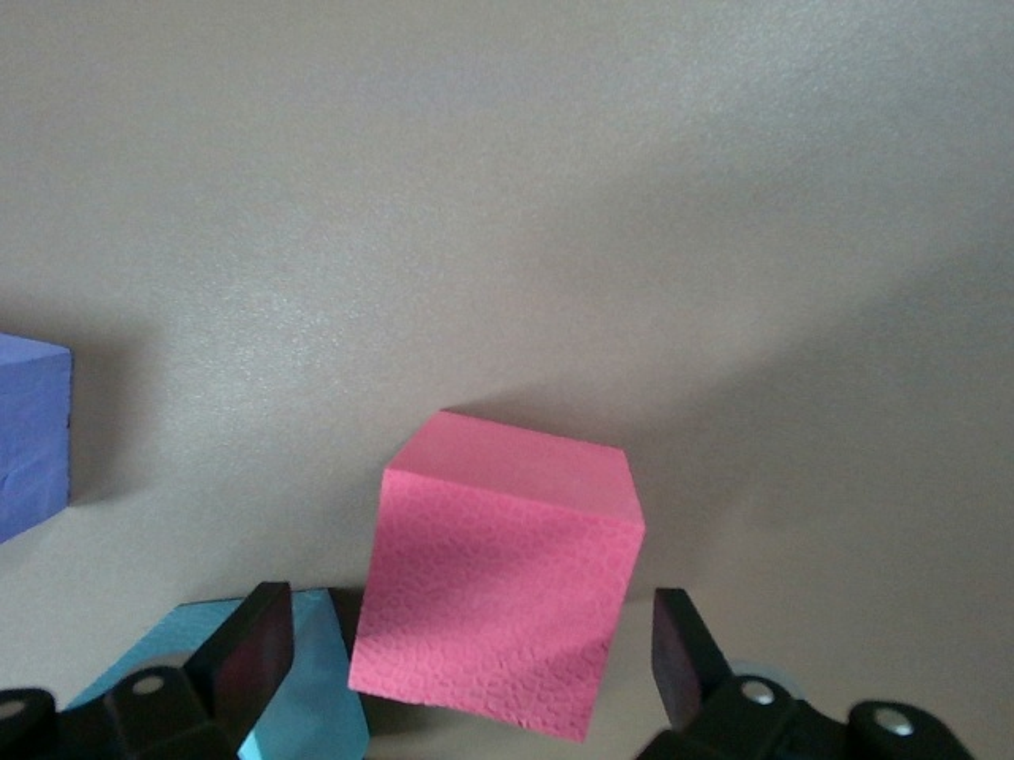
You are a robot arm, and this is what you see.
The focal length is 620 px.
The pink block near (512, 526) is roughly 58 millimetres across.
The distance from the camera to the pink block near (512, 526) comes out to 137 millimetres.
